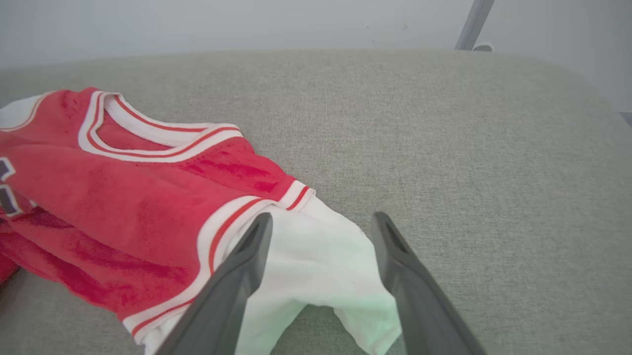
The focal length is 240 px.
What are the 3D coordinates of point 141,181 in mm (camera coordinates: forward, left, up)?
(145, 104, -3)

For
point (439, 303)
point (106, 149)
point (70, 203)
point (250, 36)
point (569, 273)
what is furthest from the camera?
point (250, 36)

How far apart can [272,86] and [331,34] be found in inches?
10.30

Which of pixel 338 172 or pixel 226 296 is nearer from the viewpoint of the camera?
pixel 226 296

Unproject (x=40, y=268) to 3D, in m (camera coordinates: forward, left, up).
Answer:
(0.143, 0.169, -0.057)

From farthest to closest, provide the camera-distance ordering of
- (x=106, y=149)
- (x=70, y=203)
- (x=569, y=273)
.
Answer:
(x=106, y=149)
(x=569, y=273)
(x=70, y=203)

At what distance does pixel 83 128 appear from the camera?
0.710 ft

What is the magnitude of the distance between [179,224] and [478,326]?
0.607 feet

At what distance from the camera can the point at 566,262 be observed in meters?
0.163

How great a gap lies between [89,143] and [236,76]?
0.151 metres

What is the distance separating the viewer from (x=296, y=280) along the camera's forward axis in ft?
0.410

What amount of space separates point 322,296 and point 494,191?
0.163 m

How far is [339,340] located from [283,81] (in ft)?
0.790

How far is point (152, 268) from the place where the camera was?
0.470 feet

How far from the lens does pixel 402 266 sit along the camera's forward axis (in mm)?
78

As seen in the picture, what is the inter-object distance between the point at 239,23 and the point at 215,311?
49.0 cm

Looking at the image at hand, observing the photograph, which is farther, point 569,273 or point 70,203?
point 569,273

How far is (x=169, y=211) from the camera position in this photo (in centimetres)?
13.6

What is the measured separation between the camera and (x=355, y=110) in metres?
0.240

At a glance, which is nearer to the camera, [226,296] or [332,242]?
[226,296]

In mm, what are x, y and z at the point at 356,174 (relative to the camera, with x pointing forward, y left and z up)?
(199, -33, 2)

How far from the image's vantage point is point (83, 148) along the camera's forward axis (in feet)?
0.661

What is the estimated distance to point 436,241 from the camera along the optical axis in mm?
171
